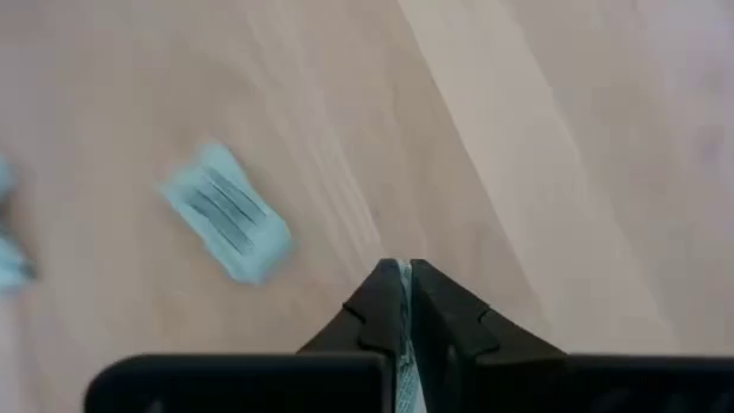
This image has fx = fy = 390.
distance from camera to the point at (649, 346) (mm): 150
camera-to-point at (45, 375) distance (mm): 142
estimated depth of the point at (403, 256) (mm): 155
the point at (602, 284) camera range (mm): 154
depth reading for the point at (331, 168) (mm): 162
